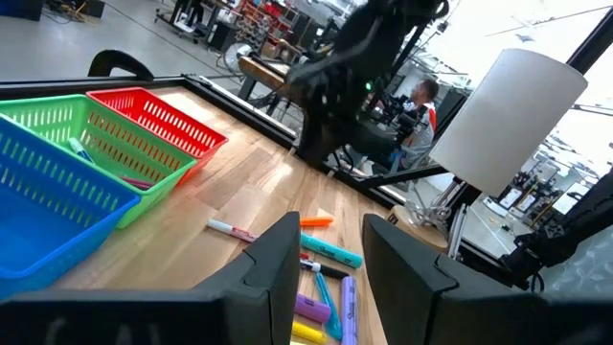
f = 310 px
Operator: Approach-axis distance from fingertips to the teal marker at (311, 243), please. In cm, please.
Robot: Around 28.4 cm
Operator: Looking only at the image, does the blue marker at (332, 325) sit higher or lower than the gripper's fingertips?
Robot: Lower
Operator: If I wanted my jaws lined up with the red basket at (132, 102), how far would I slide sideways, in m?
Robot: Left by 0.268 m
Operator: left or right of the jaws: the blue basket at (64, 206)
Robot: Left
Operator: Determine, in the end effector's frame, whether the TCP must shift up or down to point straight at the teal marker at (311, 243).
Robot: Down
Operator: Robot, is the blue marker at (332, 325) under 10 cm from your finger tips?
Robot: No
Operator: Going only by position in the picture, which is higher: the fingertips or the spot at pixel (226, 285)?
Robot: The fingertips
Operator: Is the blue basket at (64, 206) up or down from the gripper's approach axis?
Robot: Down
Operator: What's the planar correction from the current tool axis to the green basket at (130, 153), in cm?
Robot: Left by 22.3 cm, down by 4.6 cm
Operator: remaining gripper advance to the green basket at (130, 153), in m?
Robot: Around 0.256 m
